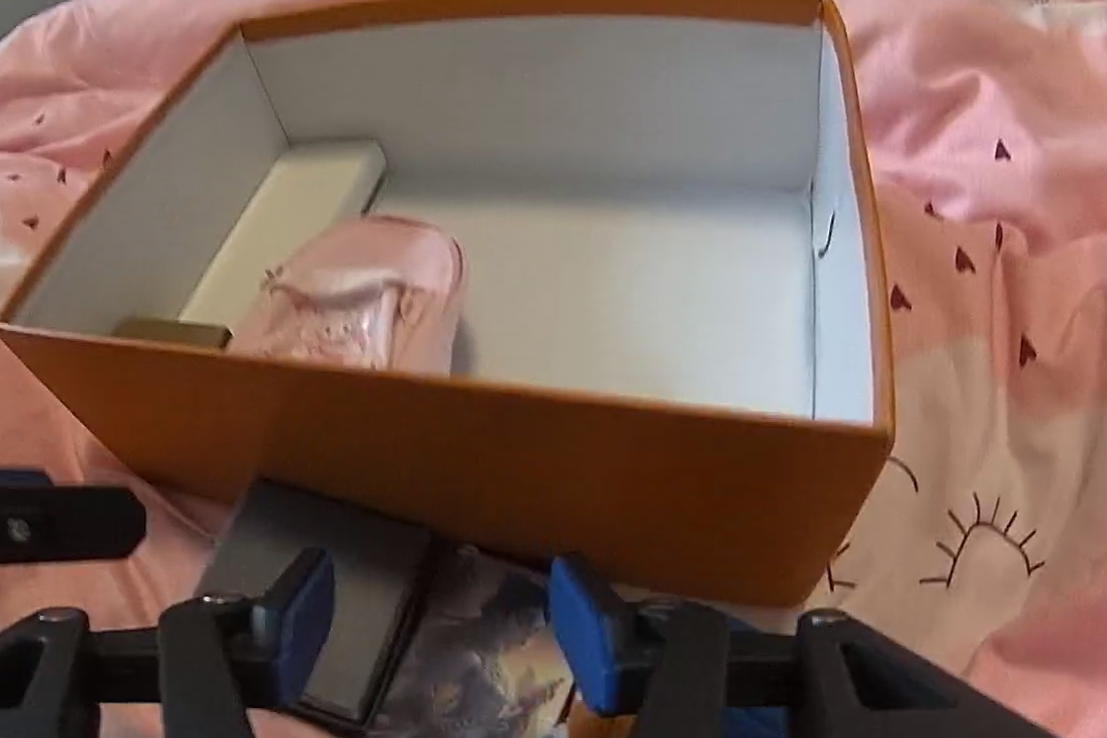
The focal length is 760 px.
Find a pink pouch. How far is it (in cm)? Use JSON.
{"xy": [370, 295], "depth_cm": 28.3}
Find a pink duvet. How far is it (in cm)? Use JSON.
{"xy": [1067, 398], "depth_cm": 22.3}
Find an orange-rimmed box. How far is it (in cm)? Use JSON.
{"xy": [705, 425], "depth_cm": 16.4}
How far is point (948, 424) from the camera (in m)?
0.247
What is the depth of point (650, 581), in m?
0.246
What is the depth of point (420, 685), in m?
0.236
